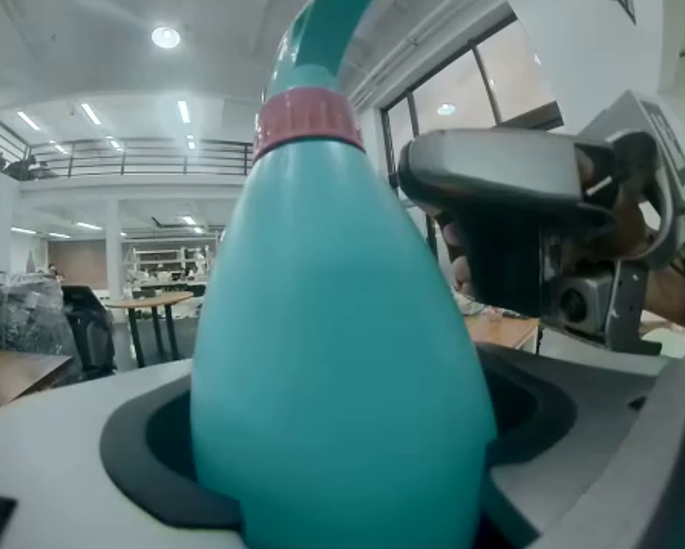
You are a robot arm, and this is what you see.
<question>Locate the pink collar and estimate the distance from the camera (inches).</question>
<answer>x=307, y=118, 2.6 in</answer>
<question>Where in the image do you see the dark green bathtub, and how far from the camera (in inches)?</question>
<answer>No dark green bathtub in this image.</answer>
